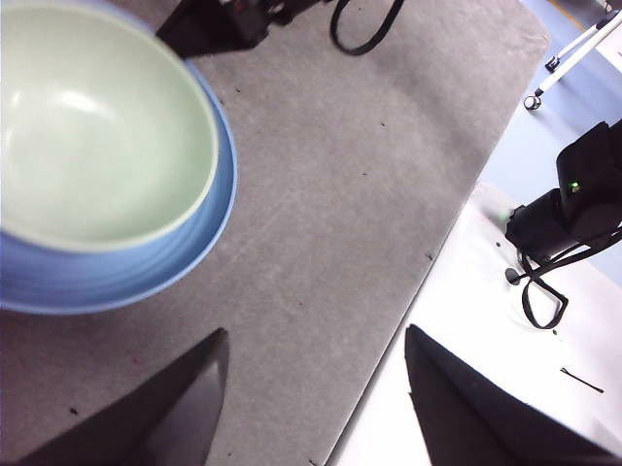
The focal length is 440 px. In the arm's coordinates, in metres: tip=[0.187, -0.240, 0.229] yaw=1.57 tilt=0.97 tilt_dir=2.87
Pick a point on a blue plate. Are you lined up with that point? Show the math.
Blue plate: pixel (44, 281)
Going straight down, the gripper lands at: (207, 438)
Gap right in the image ≈ -0.107 m
Gap up in the image ≈ 0.069 m
Image right, in the arm's axes = (cos(yaw), sin(yaw)) = (cos(1.57), sin(1.57)) = (0.001, 1.000)
Image up, in the arm's axes = (-sin(yaw), cos(yaw)) = (-1.000, 0.001)
Move = gap right × image right + gap up × image up = -0.107 × (0.001, 1.000) + 0.069 × (-1.000, 0.001) = (-0.069, -0.107) m
New position = tip + move = (0.187, -0.240) + (-0.069, -0.107) = (0.118, -0.347) m
Length of the move = √((-0.069)² + (-0.107)²) = 0.127 m
Lined up (within 0.02 m)? 0.127 ≥ 0.02, so no
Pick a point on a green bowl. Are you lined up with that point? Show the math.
Green bowl: pixel (109, 159)
Going straight down, the gripper lands at: (207, 438)
Gap right in the image ≈ -0.093 m
Gap up in the image ≈ 0.155 m
Image right, in the arm's axes = (cos(yaw), sin(yaw)) = (cos(1.57), sin(1.57)) = (0.001, 1.000)
Image up, in the arm's axes = (-sin(yaw), cos(yaw)) = (-1.000, 0.001)
Move = gap right × image right + gap up × image up = -0.093 × (0.001, 1.000) + 0.155 × (-1.000, 0.001) = (-0.155, -0.093) m
New position = tip + move = (0.187, -0.240) + (-0.155, -0.093) = (0.032, -0.333) m
Length of the move = √((-0.155)² + (-0.093)²) = 0.181 m
Lined up (within 0.02 m)? 0.181 ≥ 0.02, so no
